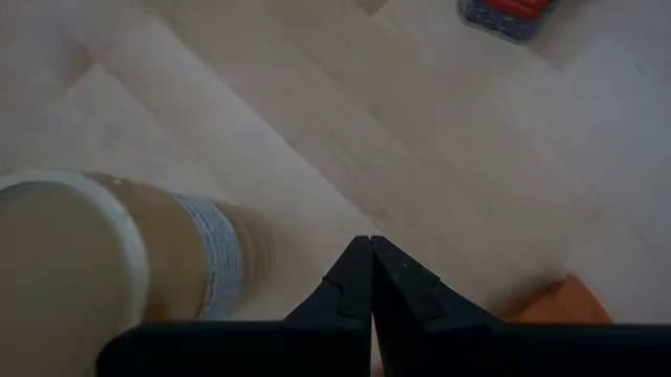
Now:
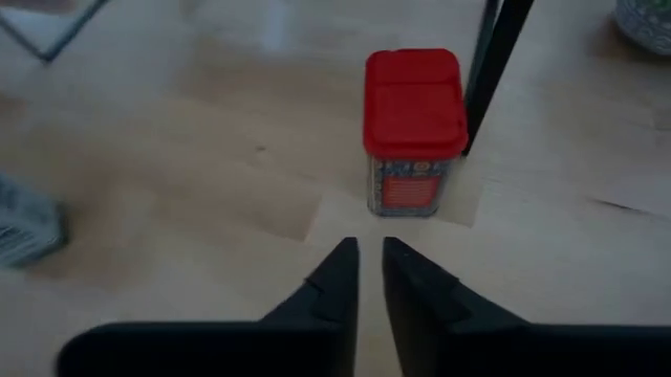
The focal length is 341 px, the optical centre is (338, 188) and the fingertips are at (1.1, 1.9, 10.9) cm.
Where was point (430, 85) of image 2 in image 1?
out of view
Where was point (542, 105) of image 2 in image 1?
out of view
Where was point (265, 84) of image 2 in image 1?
out of view
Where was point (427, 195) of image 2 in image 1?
[535, 3]
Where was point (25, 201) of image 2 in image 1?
out of view
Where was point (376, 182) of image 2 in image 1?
out of view
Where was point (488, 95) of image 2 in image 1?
out of view
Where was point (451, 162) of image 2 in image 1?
out of view
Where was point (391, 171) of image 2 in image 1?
out of view
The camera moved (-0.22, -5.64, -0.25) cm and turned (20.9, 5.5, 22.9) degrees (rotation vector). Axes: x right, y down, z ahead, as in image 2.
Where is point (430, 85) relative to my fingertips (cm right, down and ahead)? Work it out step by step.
In image 1: out of view, so can't triangulate
Depth by eye: about 16.6 cm
Right of the camera = (x - centre x) * depth / focal length = (430 - 338) * 16.6 / 341 = 4.5 cm
Down from the camera = (y - centre y) * depth / focal length = (85 - 188) * 16.6 / 341 = -5.0 cm
From the fingertips = (right, down, depth) - fingertips = (4.5, -5.0, 16.6) - (1.1, 1.9, 10.9) = (3.4, -6.9, 5.7) cm
Would closing now pinch that exact spot? no
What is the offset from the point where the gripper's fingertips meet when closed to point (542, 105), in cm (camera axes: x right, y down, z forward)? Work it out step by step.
In image 1: out of view, so can't triangulate
Depth by eye: about 25.1 cm
Right of the camera: about 15.2 cm
Down from the camera: about -6.2 cm
From the fingertips = (right, down, depth) - fingertips = (15.2, -6.2, 25.1) - (1.1, 1.9, 10.9) = (14.1, -8.1, 14.2) cm
Would closing now pinch that exact spot? no
